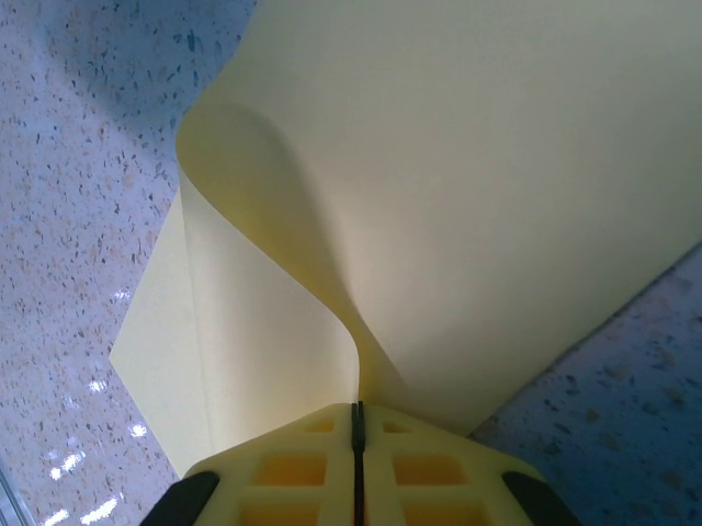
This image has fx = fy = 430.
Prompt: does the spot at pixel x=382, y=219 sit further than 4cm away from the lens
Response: Yes.

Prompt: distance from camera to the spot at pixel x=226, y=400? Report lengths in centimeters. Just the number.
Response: 12.1

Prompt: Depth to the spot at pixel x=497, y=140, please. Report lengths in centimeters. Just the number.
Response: 7.2

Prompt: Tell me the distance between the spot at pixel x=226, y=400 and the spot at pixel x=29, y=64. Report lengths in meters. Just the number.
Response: 0.149

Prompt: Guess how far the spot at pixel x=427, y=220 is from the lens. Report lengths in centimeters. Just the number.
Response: 8.1

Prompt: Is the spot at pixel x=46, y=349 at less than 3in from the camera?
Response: No.

